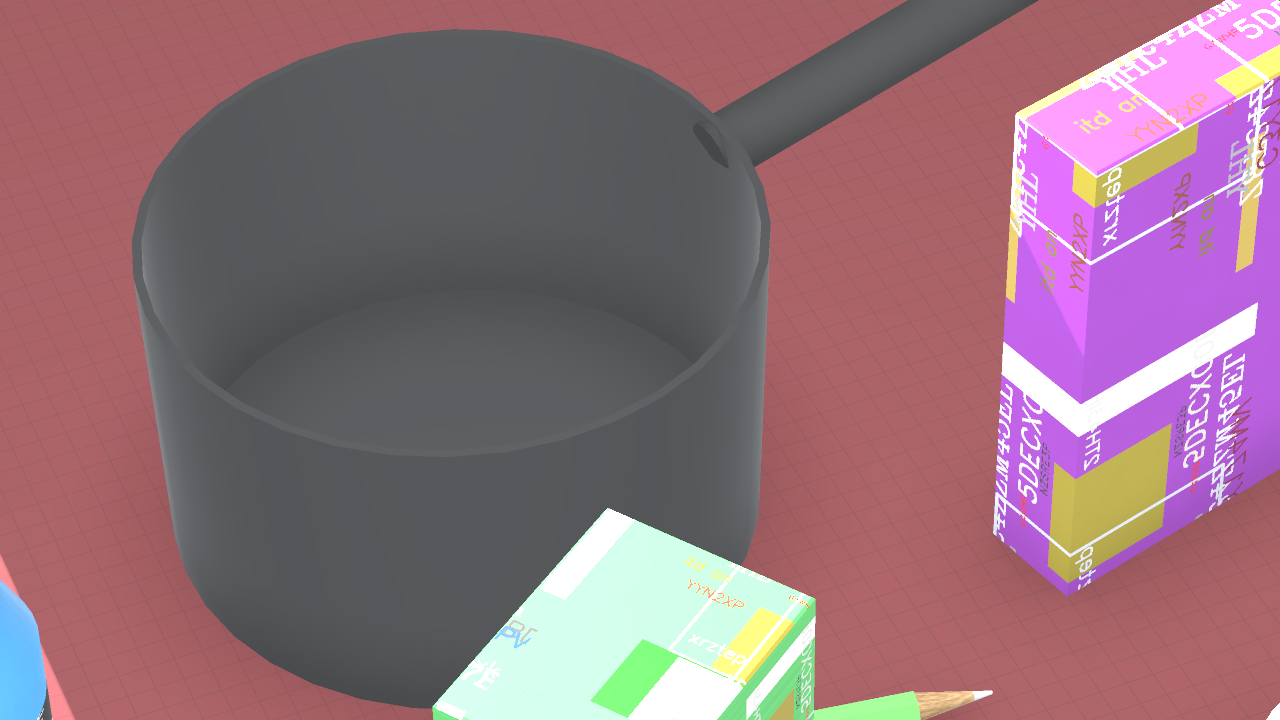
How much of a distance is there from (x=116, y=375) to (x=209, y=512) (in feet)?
0.452

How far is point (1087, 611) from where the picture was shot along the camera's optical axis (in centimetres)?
147.1

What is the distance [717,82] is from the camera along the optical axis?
5.462ft

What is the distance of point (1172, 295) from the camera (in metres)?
1.414

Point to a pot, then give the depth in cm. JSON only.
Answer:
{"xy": [465, 321], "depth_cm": 156.9}

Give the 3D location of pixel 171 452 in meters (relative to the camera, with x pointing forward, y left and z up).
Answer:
(1.445, 0.148, -0.029)

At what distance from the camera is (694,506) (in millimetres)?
1429

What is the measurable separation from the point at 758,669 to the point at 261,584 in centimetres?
25.6

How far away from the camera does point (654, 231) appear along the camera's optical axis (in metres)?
1.531

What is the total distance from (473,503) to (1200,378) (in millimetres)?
242

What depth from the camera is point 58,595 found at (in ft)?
4.867

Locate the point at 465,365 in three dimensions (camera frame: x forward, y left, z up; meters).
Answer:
(1.553, 0.059, -0.002)

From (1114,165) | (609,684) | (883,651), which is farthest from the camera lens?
(883,651)

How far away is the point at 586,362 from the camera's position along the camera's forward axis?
1.553 meters

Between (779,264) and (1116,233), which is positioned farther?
(779,264)

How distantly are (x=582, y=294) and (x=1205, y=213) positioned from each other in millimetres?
258

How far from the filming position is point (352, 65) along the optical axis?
1506mm

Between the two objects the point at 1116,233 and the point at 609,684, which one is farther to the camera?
the point at 1116,233
